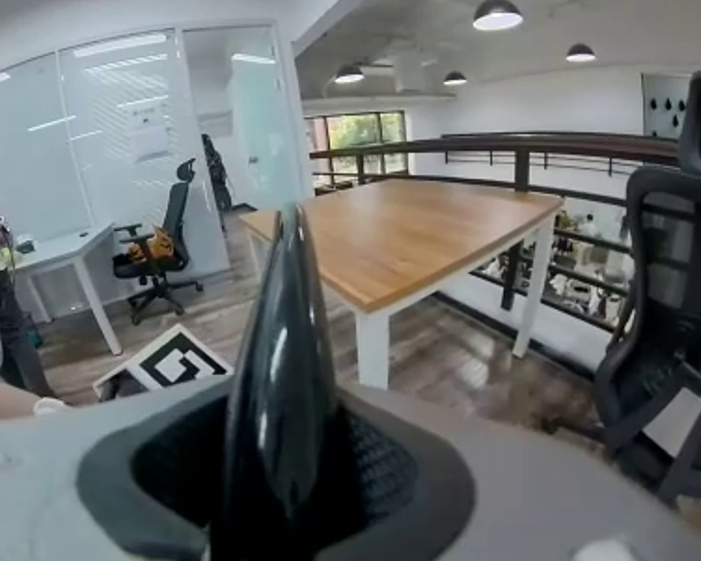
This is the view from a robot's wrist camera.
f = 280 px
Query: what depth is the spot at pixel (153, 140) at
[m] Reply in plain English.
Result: It's 1.87 m away.
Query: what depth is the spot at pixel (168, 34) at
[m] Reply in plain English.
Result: It's 1.59 m away.
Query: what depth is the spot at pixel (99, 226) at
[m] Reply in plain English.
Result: It's 1.72 m away.
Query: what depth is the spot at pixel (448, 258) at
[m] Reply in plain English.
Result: It's 0.67 m away.
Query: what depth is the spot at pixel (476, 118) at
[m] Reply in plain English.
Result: It's 6.68 m away.
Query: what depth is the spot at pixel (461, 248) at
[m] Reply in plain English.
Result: It's 0.70 m away.
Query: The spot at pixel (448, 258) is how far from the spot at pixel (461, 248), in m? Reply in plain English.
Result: About 0.07 m.
